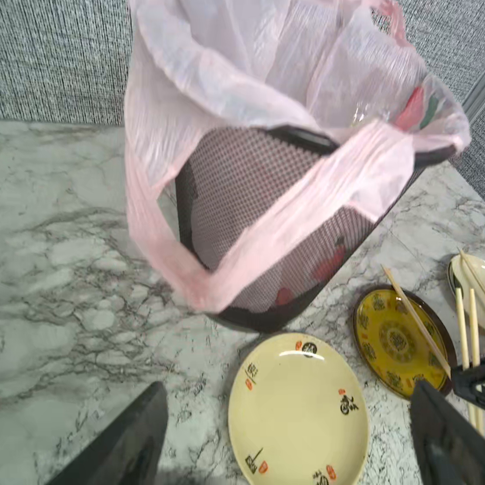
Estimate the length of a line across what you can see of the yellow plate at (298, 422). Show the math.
Physical size: about 14.6 cm
Opposite edges: (228, 409), (366, 409)
Apparent size = 366 - 228 = 138 px
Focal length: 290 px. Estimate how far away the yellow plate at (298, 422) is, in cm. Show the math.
Distance from the camera = focal length * physical size / apparent size = 290 * 14.6 / 138 = 30.7 cm
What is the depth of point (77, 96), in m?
0.481
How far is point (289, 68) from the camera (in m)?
0.305
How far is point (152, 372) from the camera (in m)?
0.291
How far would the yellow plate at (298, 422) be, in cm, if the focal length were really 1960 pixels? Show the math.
Distance from the camera = focal length * physical size / apparent size = 1960 * 14.6 / 138 = 207.4 cm
